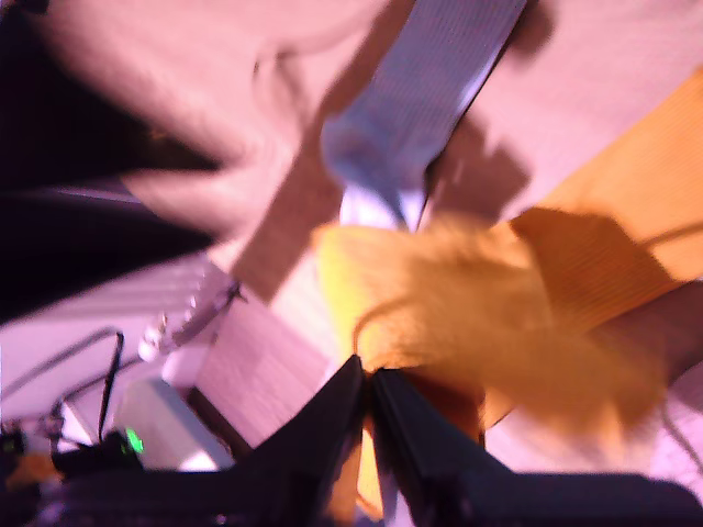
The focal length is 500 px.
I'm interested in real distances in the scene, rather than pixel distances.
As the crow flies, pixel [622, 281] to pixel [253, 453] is 21.9 cm.
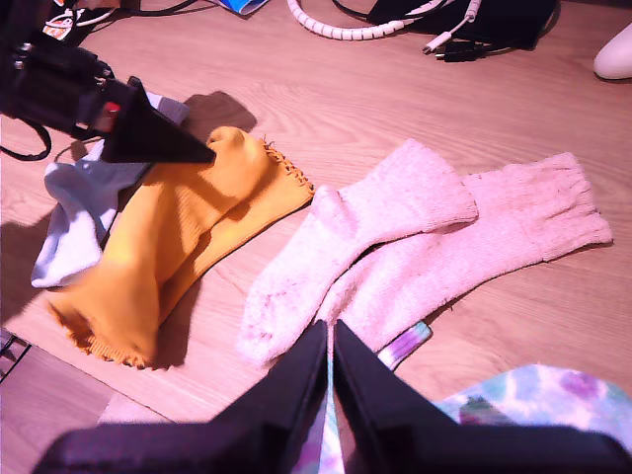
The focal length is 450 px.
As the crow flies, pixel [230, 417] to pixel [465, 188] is 30.5 cm.
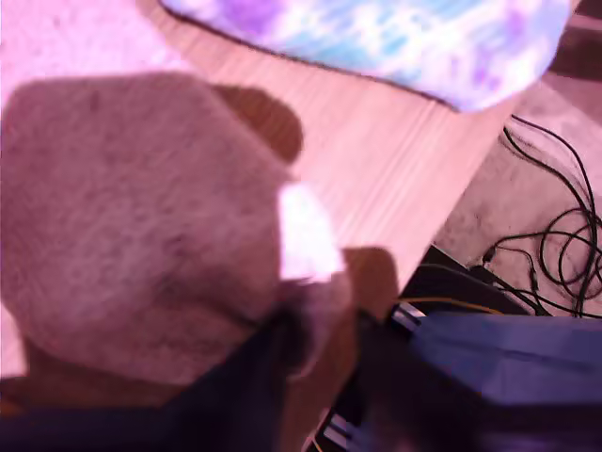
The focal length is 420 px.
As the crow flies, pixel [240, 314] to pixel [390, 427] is 5.1 cm.
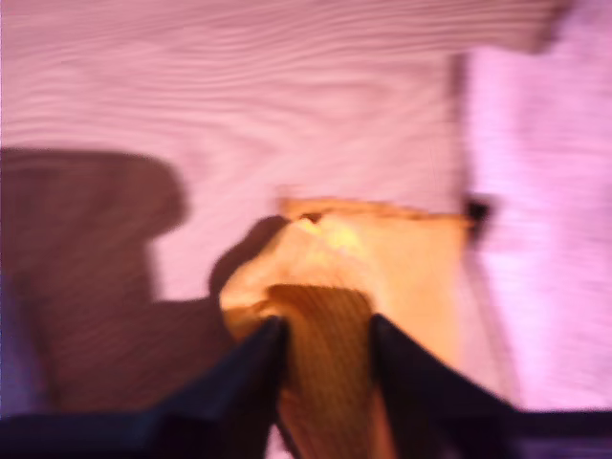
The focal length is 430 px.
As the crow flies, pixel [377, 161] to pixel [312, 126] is 3.8 cm.
